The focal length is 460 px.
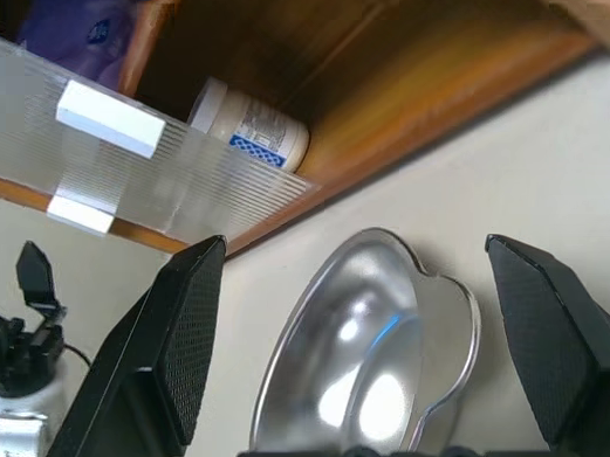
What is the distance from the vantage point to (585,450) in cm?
7.2

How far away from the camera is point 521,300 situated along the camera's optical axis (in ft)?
0.301

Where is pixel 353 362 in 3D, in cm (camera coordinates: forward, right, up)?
(24.9, 2.6, -7.3)

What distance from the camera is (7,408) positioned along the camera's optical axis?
448mm

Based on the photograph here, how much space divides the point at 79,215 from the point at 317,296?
1.024 feet

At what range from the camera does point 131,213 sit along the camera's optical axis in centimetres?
45.5

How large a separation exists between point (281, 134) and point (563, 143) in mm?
247

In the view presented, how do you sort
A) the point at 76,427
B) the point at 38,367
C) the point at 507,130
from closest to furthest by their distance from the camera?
the point at 76,427
the point at 507,130
the point at 38,367

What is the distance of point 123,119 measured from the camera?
0.968 ft

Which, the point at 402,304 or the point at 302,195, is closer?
the point at 402,304

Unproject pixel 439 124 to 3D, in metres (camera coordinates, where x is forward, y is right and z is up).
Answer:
(0.248, 0.073, 0.057)

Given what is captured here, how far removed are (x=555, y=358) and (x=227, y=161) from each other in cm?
28.9

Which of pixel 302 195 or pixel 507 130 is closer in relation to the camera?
pixel 507 130

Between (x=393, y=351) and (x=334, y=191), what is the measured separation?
14.8cm

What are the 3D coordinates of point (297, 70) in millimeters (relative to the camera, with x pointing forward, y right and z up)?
(480, -7, 165)

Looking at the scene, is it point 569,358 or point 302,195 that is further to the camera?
point 302,195

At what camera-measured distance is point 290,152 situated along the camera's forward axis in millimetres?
398

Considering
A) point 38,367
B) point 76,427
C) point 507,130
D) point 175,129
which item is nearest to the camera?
point 76,427

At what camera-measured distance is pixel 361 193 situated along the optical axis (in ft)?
1.059

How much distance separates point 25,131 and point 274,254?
21.6cm

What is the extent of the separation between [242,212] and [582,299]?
35.3cm

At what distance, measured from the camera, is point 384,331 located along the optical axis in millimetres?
238

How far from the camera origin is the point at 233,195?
38.7 centimetres
